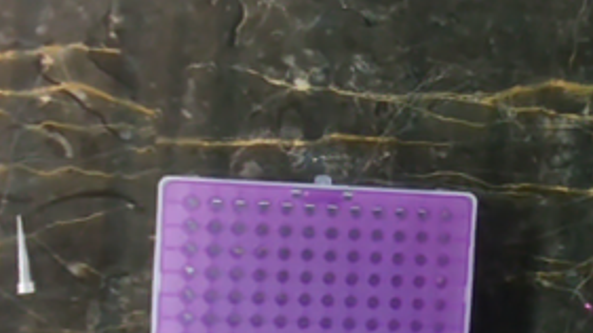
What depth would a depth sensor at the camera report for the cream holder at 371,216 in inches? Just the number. No cream holder in view.
